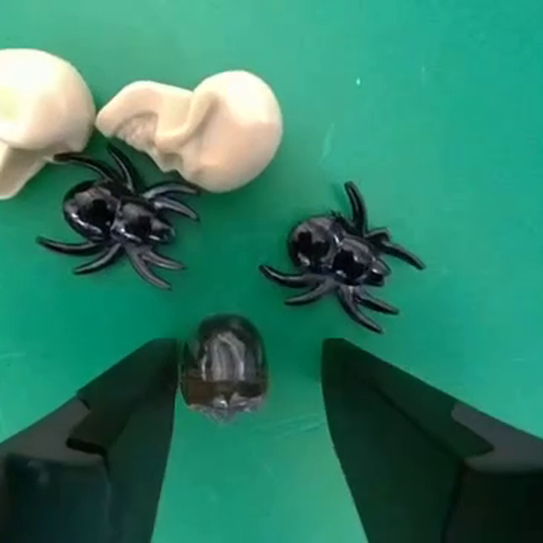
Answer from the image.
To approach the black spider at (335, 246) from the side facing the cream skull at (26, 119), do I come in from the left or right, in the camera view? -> left
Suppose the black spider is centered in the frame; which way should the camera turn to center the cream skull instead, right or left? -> left
